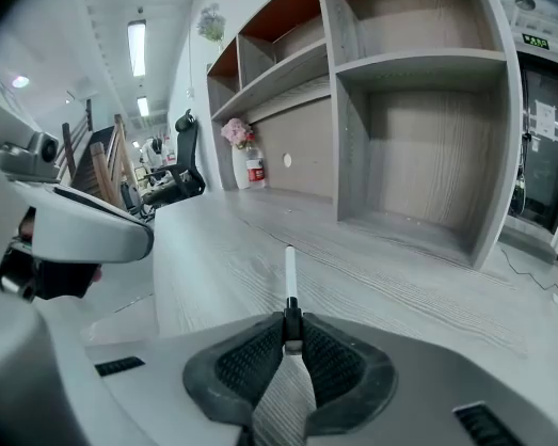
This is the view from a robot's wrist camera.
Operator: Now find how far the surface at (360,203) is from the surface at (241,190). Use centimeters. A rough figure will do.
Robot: 52 centimeters.
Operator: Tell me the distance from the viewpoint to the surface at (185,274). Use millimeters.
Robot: 209 millimeters.
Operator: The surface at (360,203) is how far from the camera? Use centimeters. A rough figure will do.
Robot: 34 centimeters.
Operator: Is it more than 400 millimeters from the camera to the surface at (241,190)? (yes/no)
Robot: Yes.
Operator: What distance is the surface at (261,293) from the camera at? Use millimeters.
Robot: 164 millimeters.
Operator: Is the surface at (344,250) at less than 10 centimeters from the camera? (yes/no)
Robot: No.
